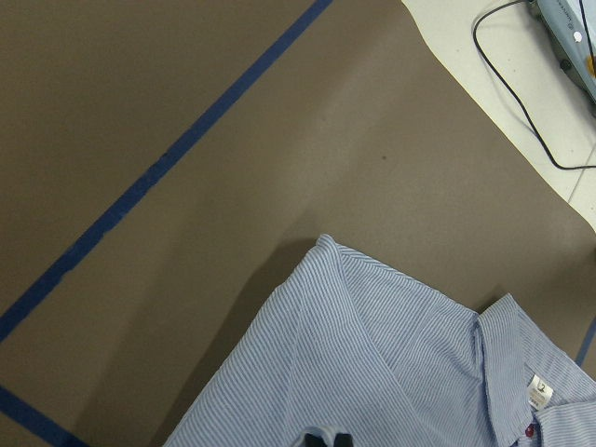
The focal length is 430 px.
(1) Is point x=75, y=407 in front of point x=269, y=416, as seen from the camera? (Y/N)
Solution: Y.
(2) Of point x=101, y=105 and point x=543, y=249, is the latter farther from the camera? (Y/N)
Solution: Y.
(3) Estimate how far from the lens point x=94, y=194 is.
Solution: Roughly 26.6 centimetres.
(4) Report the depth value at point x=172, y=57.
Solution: Roughly 29.6 centimetres.
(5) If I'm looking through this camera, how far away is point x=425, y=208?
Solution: Roughly 36.6 centimetres.
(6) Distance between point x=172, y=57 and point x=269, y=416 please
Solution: Roughly 25.1 centimetres.
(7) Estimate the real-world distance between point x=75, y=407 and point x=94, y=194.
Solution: Roughly 12.5 centimetres.
